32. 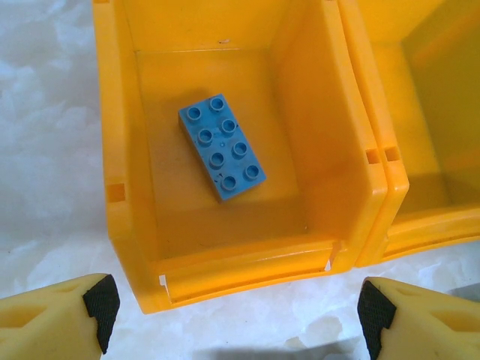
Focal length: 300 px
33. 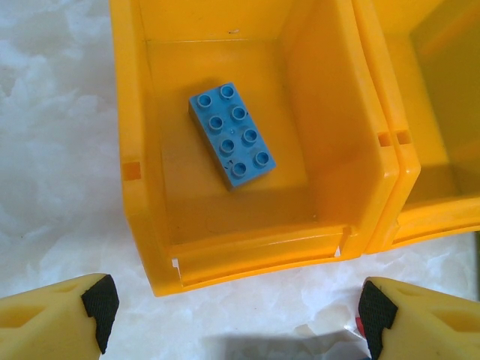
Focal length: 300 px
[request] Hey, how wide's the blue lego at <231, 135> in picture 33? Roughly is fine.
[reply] 3 centimeters.
